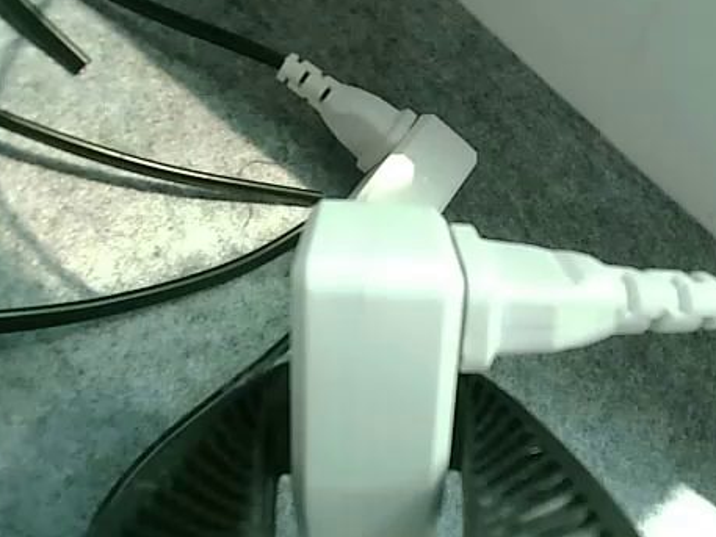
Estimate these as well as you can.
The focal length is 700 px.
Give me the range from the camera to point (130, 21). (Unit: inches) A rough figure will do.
Approximately 8 in.

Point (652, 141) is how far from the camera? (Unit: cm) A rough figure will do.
Approximately 25 cm.

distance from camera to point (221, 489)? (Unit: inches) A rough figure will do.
Approximately 4 in.

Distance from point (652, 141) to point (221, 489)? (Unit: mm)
Approximately 214 mm.

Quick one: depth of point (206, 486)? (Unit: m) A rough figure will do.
Approximately 0.10 m.

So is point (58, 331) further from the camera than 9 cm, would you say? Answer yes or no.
Yes.

